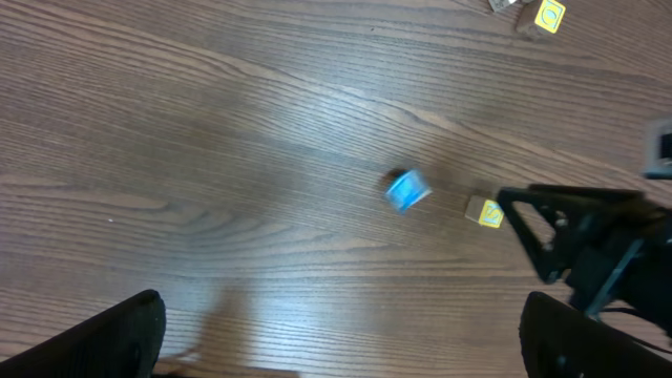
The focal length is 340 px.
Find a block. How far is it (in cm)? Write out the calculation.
Pixel: (484, 211)
Edge pixels: (481, 225), (489, 200)
Size in pixels = sqrt((489 - 481)^2 + (225 - 200)^2) = 26 px
Real size: about 3.1 cm
Depth = focal length * real size / size in pixels = 340 * 3.1 / 26 = 40.5 cm
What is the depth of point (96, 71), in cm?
32.4
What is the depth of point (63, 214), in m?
0.342
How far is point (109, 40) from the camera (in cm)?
32.1
